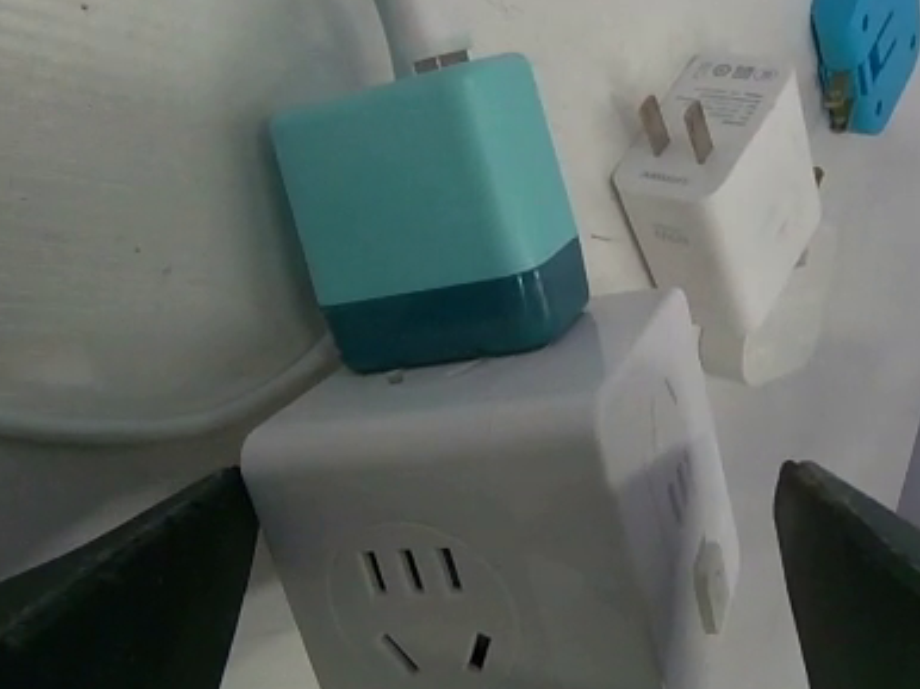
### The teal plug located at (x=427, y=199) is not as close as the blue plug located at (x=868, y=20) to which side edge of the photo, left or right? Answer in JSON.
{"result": "right"}

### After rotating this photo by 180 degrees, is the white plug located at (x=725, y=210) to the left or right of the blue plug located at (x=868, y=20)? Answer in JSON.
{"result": "right"}

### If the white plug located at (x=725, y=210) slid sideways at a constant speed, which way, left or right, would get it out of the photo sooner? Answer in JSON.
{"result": "right"}

